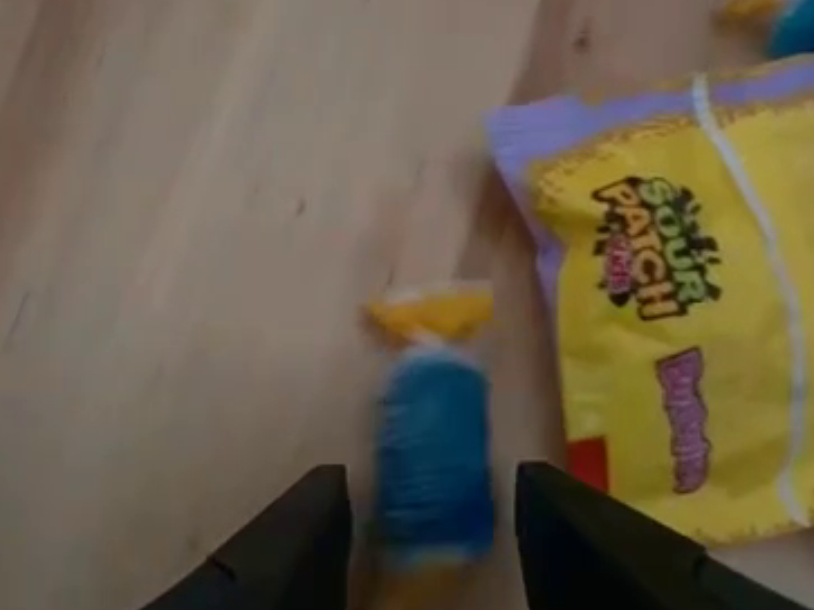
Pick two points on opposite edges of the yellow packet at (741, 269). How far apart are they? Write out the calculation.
Real size ~ 7.7 cm
Endpoints: (706, 75), (789, 529)
Apparent size = sqrt((789 - 706)**2 + (529 - 75)**2) = 462 px
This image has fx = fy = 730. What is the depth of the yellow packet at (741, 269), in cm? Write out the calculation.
Distance from the camera = focal length * real size / apparent size = 730 * 7.7 / 462 = 12.2 cm
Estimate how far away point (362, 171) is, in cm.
11.7
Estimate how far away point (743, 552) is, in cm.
11.8
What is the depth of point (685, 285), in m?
0.11
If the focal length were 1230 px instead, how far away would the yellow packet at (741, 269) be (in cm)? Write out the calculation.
Distance from the camera = focal length * real size / apparent size = 1230 * 7.7 / 462 = 20.5 cm
